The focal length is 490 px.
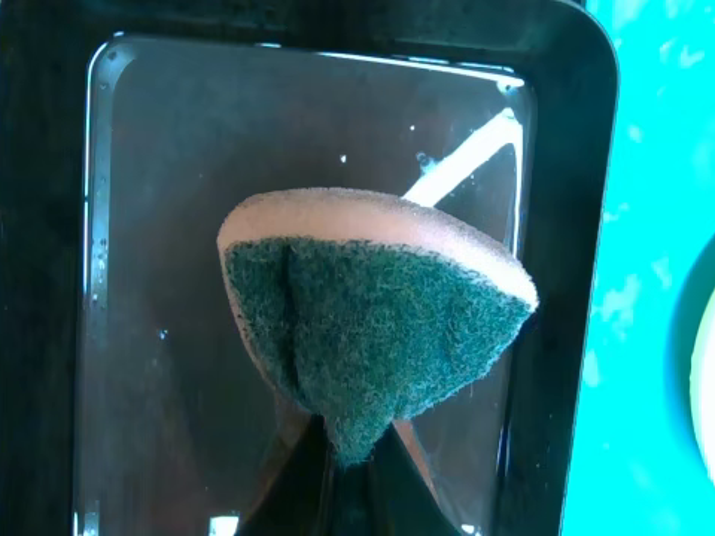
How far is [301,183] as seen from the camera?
0.610ft

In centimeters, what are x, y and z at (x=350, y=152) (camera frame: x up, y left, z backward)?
(4.4, 0.3, -18.6)

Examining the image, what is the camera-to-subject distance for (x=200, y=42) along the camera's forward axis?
0.18 m

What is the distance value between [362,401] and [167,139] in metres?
0.14

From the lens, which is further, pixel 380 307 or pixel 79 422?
pixel 79 422

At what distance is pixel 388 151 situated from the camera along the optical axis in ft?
0.61

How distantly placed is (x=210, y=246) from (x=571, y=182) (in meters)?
0.13

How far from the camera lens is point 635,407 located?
0.660 ft

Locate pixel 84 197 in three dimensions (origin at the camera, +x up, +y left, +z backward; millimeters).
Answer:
(27, 104, -181)

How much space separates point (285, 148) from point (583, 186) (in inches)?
4.21

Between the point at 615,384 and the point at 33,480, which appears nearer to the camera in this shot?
the point at 33,480

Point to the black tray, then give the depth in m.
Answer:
[36,300], 0.162 m

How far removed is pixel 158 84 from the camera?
179 mm

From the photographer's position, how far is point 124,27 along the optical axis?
0.564 ft

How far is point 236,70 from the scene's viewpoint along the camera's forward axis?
0.18 m

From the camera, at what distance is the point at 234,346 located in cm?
19.0

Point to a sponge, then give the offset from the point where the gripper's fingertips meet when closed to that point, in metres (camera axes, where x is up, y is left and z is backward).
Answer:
[370,319], offset (0.026, -0.005, 0.016)

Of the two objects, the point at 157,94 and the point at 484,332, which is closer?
the point at 484,332

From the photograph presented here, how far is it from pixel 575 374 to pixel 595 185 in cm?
6.2
